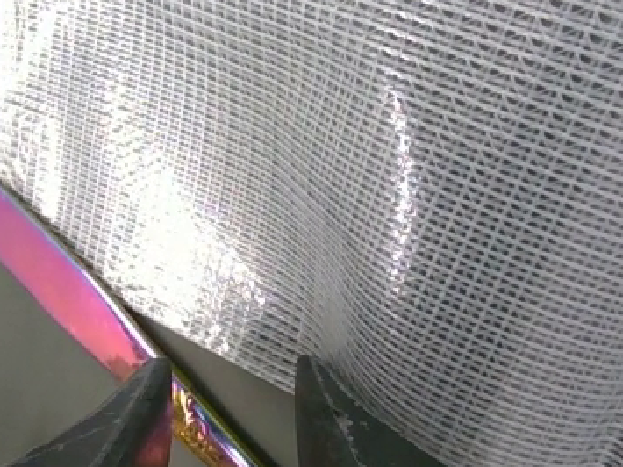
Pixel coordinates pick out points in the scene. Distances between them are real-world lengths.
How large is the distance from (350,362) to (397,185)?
0.038 meters

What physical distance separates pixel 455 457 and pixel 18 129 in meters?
0.131

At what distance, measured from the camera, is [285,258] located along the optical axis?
0.480 ft

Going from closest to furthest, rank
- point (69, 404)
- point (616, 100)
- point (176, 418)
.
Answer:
point (616, 100) < point (176, 418) < point (69, 404)

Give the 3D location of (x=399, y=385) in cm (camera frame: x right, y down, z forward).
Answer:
(1.7, 2.9, 13.3)

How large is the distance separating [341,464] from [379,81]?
70 mm

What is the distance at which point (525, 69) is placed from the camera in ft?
0.381

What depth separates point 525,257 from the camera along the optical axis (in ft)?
0.395

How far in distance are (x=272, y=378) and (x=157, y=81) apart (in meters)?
0.071

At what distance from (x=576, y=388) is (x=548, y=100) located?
0.161ft

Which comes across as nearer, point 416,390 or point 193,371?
point 416,390

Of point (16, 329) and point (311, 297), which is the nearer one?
point (311, 297)

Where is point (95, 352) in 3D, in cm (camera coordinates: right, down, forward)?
(-5.6, 3.1, 17.2)

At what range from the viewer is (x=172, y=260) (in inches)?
6.26

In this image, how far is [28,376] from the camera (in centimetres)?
18.7

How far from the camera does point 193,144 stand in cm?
15.1

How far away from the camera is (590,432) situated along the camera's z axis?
12.4 cm

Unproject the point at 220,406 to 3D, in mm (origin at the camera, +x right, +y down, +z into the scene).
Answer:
(-22, 41, 160)

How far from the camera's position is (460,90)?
12.1 cm

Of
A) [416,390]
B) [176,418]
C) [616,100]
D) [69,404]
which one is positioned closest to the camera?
[616,100]

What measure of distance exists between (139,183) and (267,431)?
6.5 cm

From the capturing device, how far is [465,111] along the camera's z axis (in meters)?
0.121
